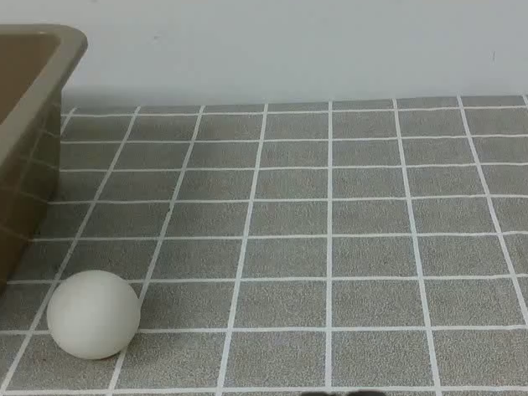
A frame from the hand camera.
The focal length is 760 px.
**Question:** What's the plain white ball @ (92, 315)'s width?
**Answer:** about 4.0 cm

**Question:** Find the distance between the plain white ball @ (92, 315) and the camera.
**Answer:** about 33.4 cm

